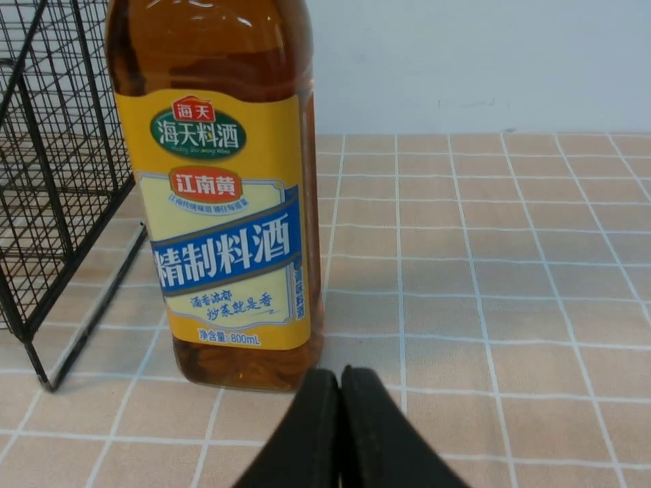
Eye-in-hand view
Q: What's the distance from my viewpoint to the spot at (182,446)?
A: 11.8 inches
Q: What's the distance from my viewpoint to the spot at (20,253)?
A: 16.2 inches
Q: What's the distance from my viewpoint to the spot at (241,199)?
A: 10.2 inches
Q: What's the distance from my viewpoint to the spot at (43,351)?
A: 13.9 inches
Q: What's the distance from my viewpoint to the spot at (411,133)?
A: 23.8 inches
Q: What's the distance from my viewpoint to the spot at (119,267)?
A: 16.4 inches
